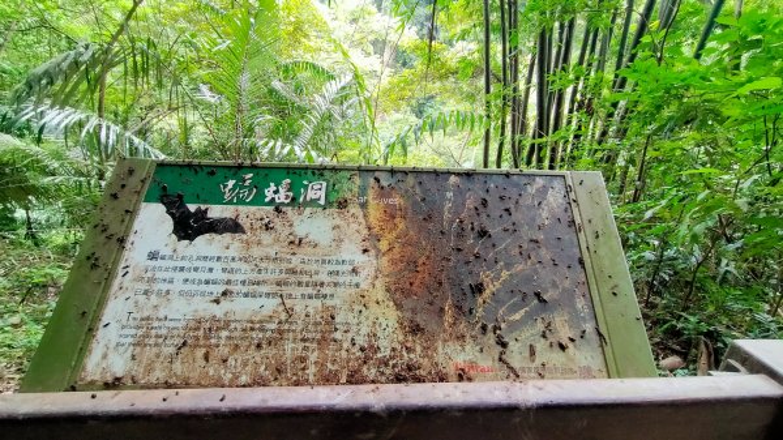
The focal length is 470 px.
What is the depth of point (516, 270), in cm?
105.4
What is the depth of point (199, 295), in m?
0.997
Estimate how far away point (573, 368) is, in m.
0.958
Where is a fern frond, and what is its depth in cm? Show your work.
Pixel: (86, 129)
Opposite edges: (21, 109), (165, 156)
Size in pixels = √((165 - 21)² + (156 - 109)²) = 151 px
True size ≈ 68.7 cm
Depth = focal length × true size / size in pixels = 470 × 68.7 / 151 = 213.8 cm
